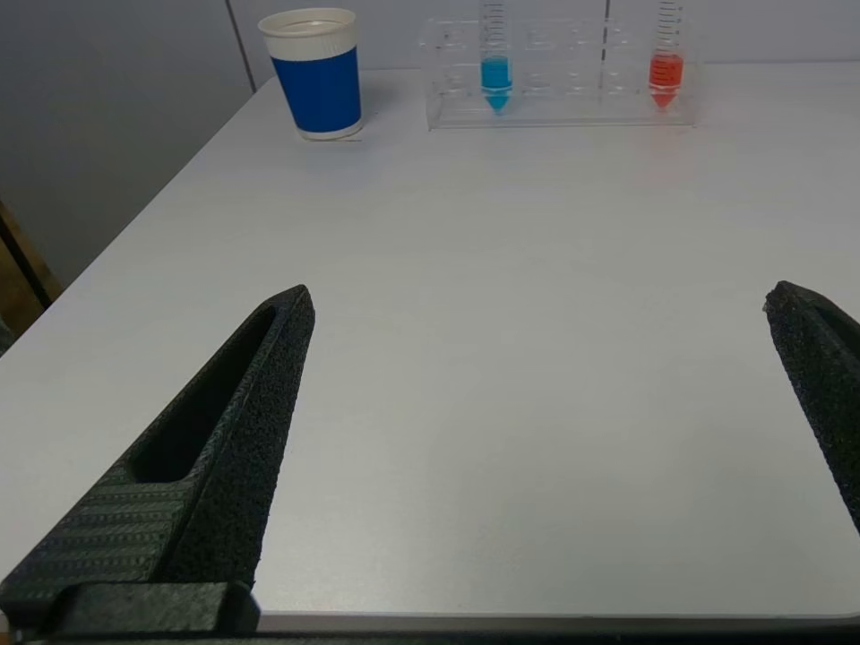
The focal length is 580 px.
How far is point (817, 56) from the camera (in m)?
0.637
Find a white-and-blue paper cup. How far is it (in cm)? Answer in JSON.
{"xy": [310, 34], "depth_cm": 44.4}
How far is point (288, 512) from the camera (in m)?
0.237
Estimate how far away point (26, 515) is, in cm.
24.0
